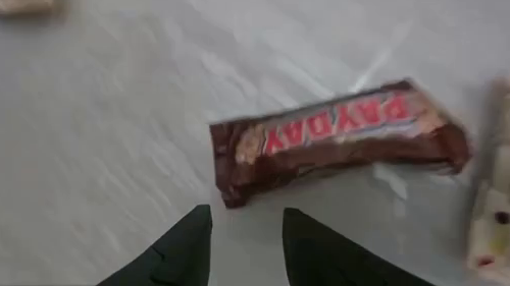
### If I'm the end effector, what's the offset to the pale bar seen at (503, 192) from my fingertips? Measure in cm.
9.2 cm right; 0.4 cm up; 1.1 cm forward

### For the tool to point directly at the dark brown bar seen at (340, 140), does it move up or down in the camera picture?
up

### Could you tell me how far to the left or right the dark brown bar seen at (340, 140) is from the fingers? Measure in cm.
3.6 cm right

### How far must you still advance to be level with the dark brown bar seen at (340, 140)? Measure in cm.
2.4 cm

